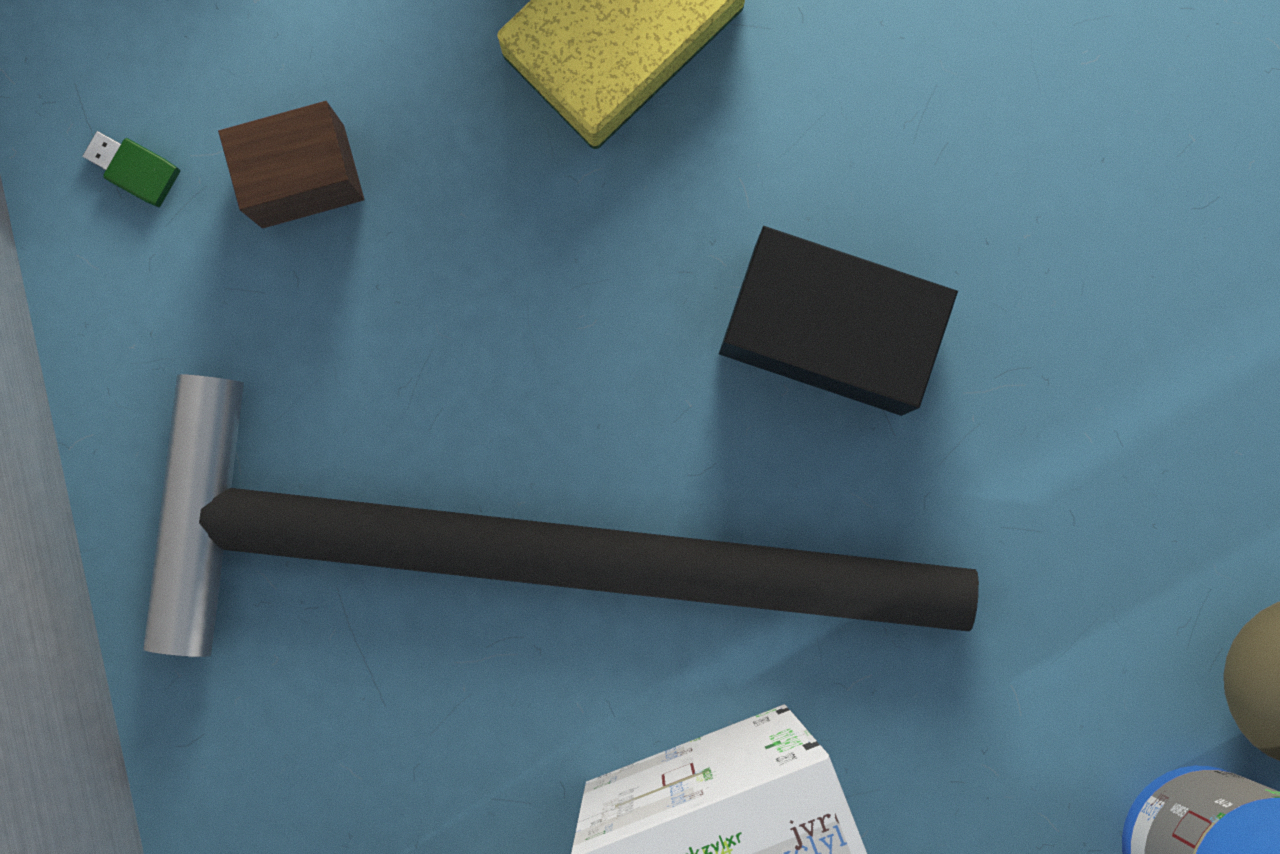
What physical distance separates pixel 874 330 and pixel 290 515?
239 mm

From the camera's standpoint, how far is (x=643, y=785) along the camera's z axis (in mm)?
722

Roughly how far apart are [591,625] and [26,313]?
262 millimetres

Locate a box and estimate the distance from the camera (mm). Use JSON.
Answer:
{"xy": [838, 322], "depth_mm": 760}

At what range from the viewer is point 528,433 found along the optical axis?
81.2 cm

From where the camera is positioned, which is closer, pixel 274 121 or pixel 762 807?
pixel 762 807

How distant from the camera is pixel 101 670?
0.801 meters

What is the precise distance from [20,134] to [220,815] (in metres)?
0.290

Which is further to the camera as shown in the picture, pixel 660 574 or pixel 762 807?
pixel 660 574

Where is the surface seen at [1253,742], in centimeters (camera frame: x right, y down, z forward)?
(23.7, 12.2, 77.2)

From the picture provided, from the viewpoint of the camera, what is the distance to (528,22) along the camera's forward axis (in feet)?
2.577

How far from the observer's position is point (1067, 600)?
809mm

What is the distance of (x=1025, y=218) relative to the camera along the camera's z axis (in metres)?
0.817

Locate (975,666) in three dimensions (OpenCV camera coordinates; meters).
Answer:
(0.136, 0.097, 0.807)

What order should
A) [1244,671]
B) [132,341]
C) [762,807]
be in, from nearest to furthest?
[762,807], [1244,671], [132,341]

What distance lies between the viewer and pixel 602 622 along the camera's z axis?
808 millimetres

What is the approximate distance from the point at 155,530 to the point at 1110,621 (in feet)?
1.277

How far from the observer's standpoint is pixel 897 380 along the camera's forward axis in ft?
2.490

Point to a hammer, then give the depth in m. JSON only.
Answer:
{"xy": [485, 547], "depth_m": 0.784}
